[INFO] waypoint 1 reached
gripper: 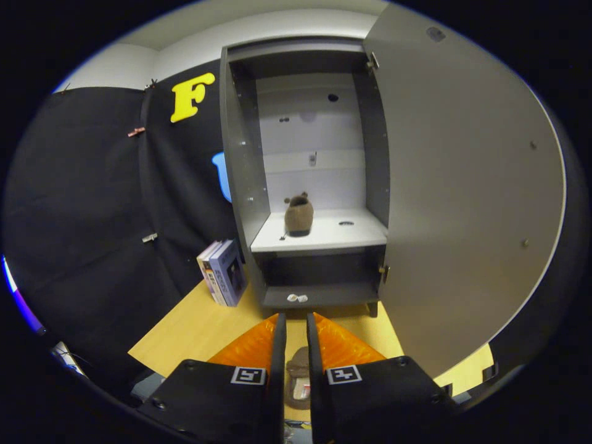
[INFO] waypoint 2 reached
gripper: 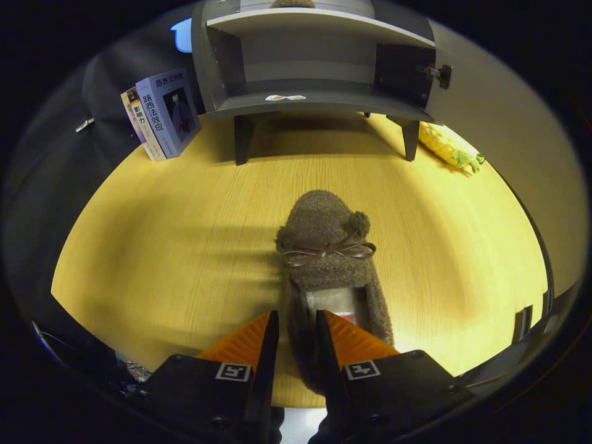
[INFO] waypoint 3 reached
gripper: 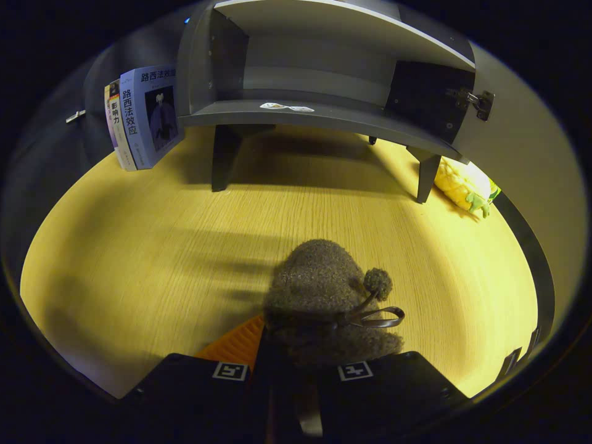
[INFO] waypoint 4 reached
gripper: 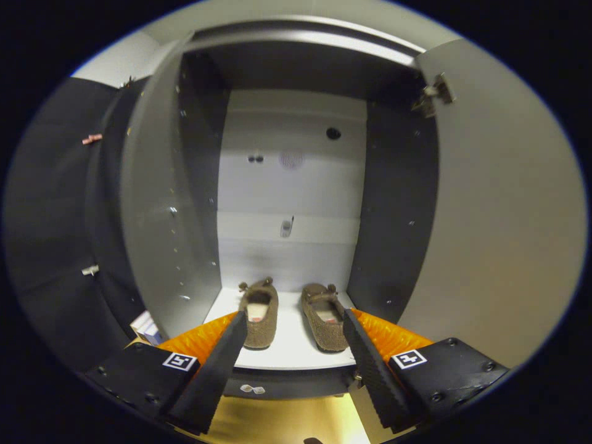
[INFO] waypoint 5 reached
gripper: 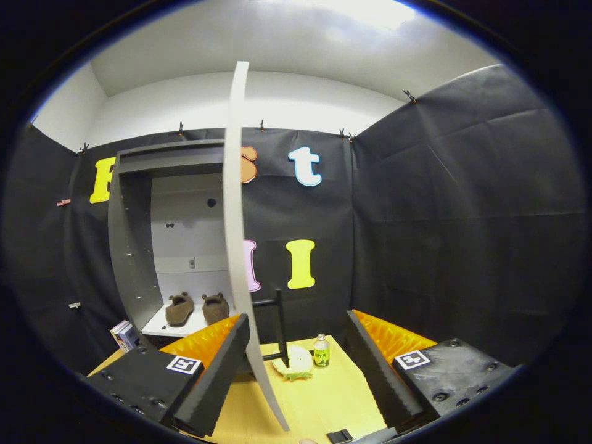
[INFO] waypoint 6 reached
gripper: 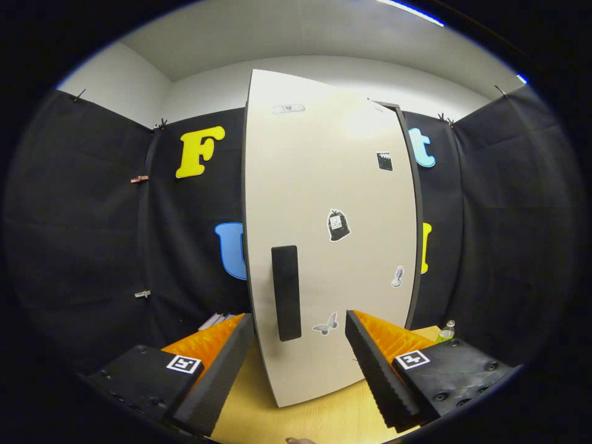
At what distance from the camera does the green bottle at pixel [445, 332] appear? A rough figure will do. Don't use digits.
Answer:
Four hundred sixty millimetres.
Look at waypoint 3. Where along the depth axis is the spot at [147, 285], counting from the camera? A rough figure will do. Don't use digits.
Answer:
One hundred fifty-one millimetres.
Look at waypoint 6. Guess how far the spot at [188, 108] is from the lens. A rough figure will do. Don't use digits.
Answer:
One thousand millimetres.
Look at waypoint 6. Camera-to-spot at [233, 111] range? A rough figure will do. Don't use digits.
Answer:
Nine hundred fifty-eight millimetres.
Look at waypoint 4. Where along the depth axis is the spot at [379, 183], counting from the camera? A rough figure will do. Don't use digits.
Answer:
Three hundred eighty-five millimetres.
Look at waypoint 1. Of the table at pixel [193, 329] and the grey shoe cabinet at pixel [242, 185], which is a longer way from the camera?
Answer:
The table.
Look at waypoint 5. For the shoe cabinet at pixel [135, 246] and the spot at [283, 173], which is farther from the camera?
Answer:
The spot at [283, 173].
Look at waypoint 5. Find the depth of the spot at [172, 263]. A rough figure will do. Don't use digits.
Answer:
Six hundred eighty-seven millimetres.
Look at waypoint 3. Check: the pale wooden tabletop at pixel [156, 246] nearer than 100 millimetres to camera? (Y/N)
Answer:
N.
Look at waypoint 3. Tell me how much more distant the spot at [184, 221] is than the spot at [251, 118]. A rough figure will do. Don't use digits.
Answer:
Fifty-two millimetres.
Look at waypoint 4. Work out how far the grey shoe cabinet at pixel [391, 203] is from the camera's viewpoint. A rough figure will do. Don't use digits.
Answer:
Three hundred thirty-eight millimetres.
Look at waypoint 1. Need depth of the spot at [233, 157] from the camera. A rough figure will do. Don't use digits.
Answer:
Four hundred two millimetres.
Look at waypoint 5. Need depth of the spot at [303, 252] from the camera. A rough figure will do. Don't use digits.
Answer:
One thousand one hundred twenty-four millimetres.
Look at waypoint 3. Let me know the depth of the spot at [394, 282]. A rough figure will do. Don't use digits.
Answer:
One hundred eighty-five millimetres.
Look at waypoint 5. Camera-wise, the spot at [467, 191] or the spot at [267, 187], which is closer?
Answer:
The spot at [467, 191].
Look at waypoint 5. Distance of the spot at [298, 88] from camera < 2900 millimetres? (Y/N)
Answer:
Y.
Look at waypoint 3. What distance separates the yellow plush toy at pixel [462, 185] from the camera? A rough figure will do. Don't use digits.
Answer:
Two hundred sixty-five millimetres.
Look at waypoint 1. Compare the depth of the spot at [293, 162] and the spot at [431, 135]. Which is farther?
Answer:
The spot at [293, 162].
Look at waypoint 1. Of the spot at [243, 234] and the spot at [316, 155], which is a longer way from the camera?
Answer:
The spot at [316, 155].
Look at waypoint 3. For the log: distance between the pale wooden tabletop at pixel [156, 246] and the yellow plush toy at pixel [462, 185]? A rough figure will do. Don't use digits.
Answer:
Four hundred seventy-one millimetres.
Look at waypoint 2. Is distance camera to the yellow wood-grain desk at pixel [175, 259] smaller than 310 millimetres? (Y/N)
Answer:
Y.
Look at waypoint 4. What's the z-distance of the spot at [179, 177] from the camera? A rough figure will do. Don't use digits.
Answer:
Two hundred fifty millimetres.
